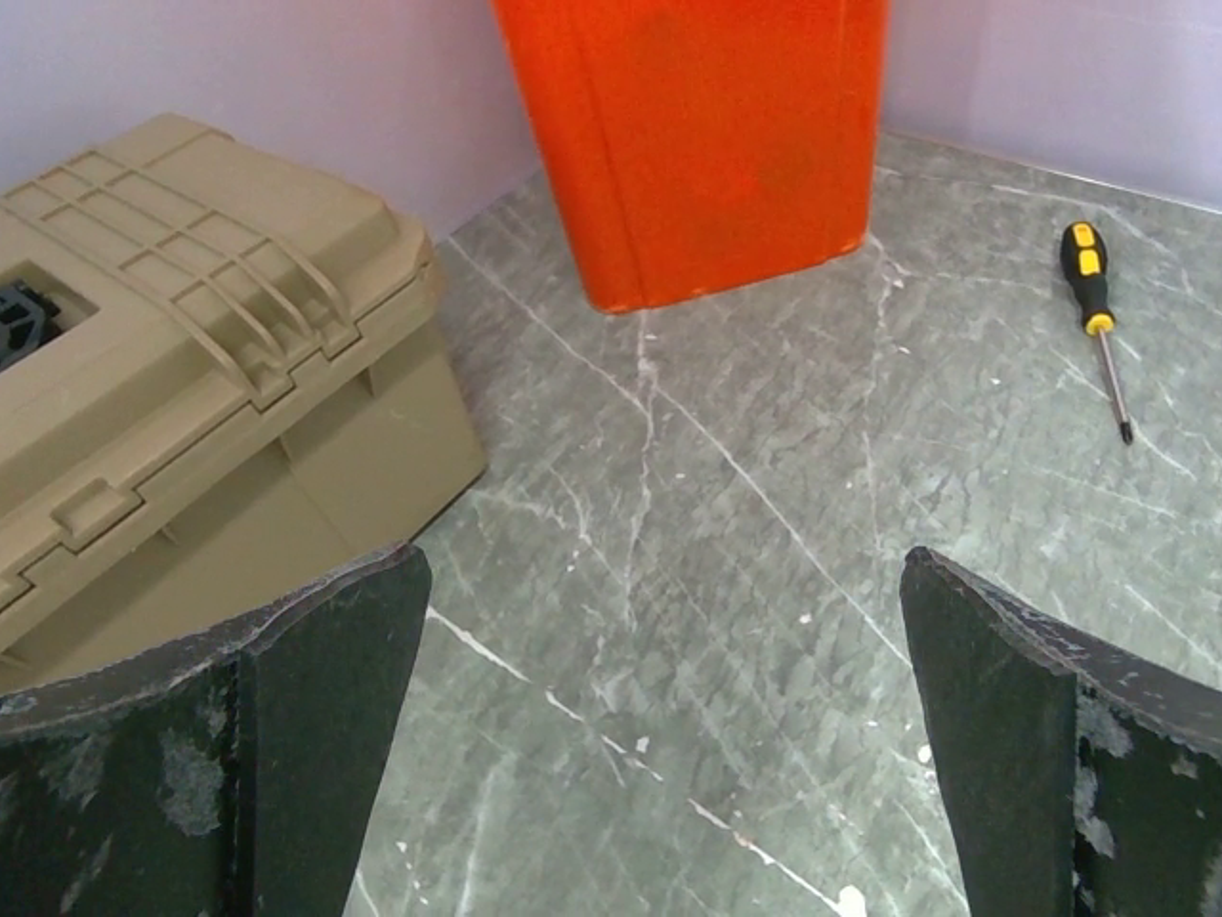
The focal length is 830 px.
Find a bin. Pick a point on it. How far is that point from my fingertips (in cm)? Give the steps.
Where the fingertips would meet: pixel (661, 561), depth: about 14.9 cm
Bin: pixel (699, 100), depth: about 52.7 cm
Forward = object depth - fingertip depth = 52.7 - 14.9 = 37.8 cm
Right of the fingertips: about 0.9 cm
Down from the fingertips: about -25.0 cm
Total distance = sqrt(forward^2 + right^2 + down^2) = sqrt(37.8^2 + 0.9^2 + (-25.0)^2) = 45.3 cm
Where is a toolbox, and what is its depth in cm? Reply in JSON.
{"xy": [222, 440], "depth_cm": 36.1}
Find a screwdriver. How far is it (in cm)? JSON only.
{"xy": [1081, 239], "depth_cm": 59.6}
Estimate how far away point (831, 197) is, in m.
0.61
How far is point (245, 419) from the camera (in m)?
0.36
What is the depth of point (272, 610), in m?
0.11
